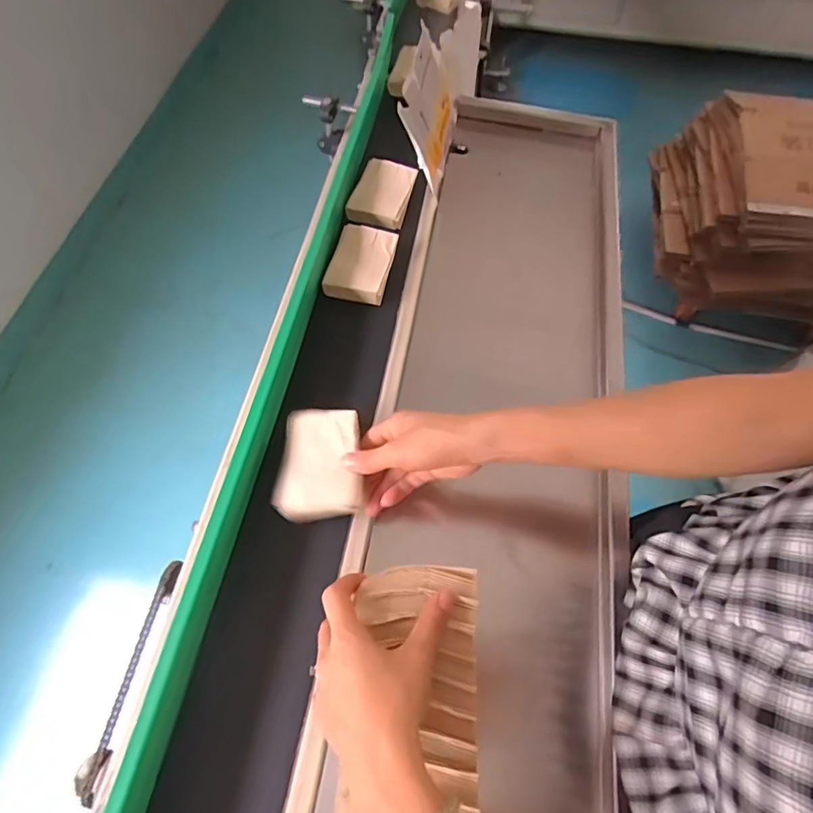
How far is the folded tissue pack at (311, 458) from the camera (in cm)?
49.1
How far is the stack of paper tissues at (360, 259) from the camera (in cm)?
65.3
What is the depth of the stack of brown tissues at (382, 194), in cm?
71.6
